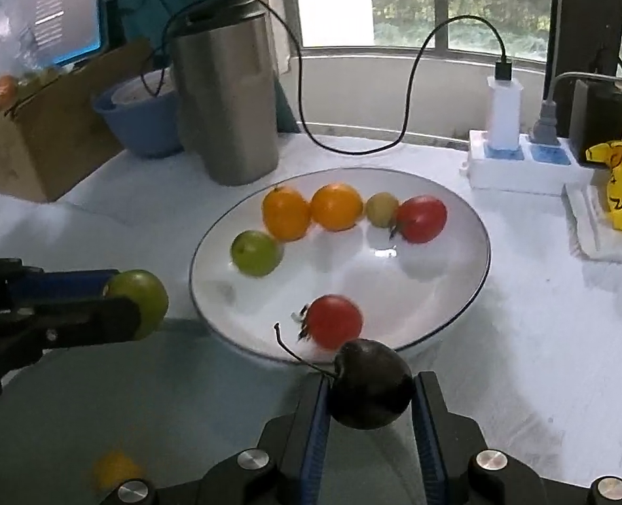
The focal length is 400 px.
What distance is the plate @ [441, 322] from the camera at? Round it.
About 0.18 meters

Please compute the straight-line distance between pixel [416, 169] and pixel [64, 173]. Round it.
About 0.41 meters

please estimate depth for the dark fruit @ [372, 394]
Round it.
About 0.11 meters

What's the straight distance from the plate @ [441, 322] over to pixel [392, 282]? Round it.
About 0.06 meters

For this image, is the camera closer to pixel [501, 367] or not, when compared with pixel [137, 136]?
Yes

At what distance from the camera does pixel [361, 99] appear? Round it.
About 1.88 meters

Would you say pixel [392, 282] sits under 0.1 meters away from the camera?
No

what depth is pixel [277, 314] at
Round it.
About 0.23 meters

